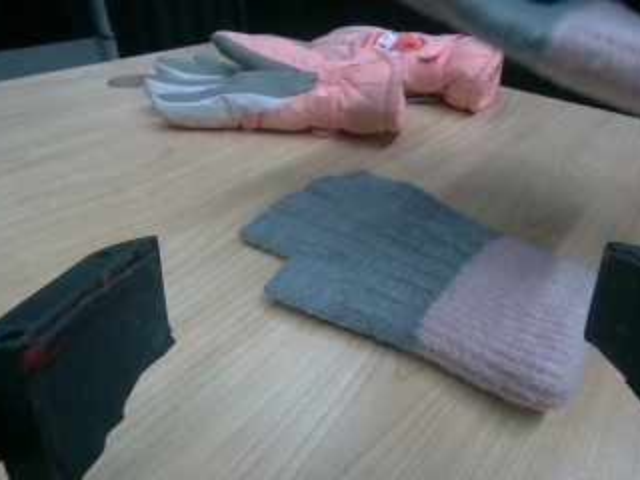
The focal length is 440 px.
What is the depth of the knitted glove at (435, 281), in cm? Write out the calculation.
Actual size ~ 15.3 cm
Edges: (267, 210), (585, 346)
Size in pixels = sqrt((585 - 267)**2 + (346 - 210)**2) = 346 px
Depth = focal length * actual size / size in pixels = 440 * 15.3 / 346 = 19.5 cm
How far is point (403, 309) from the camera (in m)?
0.167
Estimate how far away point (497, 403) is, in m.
0.147
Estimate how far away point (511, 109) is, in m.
0.396
